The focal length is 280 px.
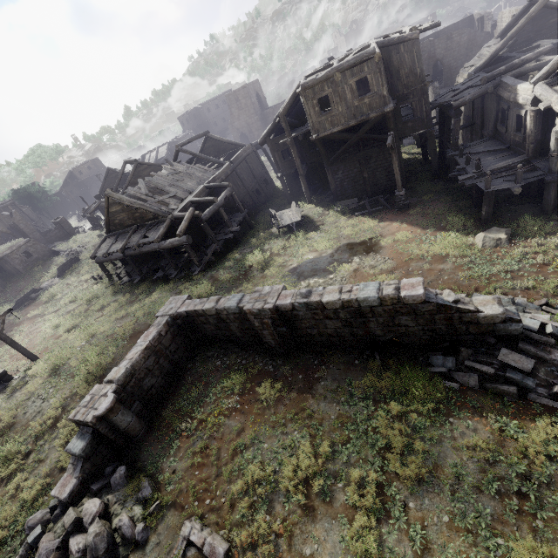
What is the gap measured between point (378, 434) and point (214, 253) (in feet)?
54.4

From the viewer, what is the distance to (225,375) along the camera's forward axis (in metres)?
11.2

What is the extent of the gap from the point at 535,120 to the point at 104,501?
22.2 meters

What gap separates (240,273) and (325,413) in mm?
11012

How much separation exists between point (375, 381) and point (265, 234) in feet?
48.3

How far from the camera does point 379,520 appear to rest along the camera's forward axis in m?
6.13

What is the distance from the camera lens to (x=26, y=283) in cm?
2920

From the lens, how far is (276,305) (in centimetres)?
991

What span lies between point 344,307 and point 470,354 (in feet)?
12.5

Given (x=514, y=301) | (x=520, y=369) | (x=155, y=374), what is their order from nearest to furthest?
(x=520, y=369)
(x=514, y=301)
(x=155, y=374)

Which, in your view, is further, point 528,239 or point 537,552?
point 528,239

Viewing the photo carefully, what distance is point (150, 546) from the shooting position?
7.13 m

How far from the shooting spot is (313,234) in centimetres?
1939

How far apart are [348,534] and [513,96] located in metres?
19.9

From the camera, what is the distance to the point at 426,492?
628 centimetres

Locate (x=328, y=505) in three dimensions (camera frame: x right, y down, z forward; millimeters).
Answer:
(1175, 5398, 6656)

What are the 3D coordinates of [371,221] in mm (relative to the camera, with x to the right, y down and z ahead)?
(5939, -3652, 17844)

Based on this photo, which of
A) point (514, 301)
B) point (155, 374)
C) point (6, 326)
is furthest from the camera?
point (6, 326)

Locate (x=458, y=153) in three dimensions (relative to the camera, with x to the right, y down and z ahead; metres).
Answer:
(11.17, -7.80, 17.39)

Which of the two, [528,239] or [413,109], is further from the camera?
[413,109]

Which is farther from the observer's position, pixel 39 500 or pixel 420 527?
pixel 39 500

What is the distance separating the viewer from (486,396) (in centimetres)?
750

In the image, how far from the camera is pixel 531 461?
20.0ft
